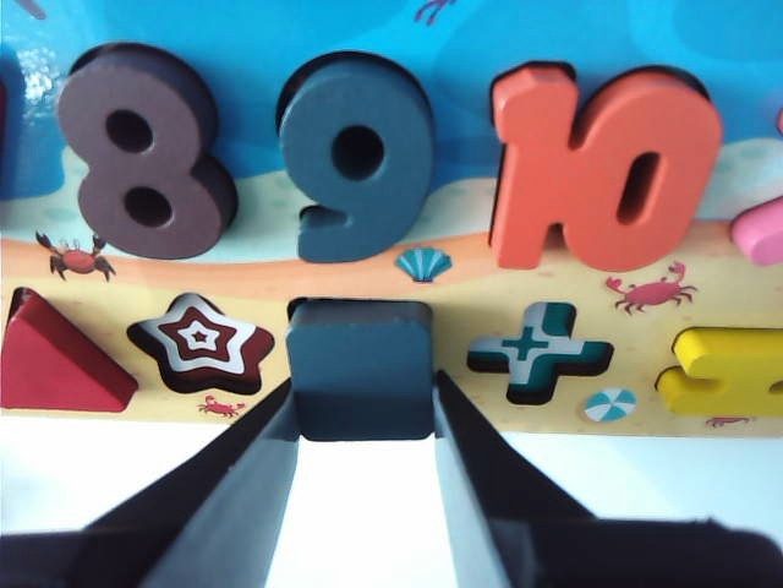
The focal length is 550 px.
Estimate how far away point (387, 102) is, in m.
0.09
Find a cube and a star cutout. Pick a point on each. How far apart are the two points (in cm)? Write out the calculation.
Cube: at (362, 355), depth ~ 11.9 cm
Star cutout: at (200, 339), depth ~ 13.9 cm
Gap in the image plane ~ 4.2 cm
Depth gap = 13.9 - 11.9 = 2.0 cm
Straight-line distance = sqrt(gap in the image plane**2 + depth gap**2) = sqrt(4.2**2 + 2.0**2) = 4.7 cm
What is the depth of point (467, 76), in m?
0.10
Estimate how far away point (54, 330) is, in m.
0.13
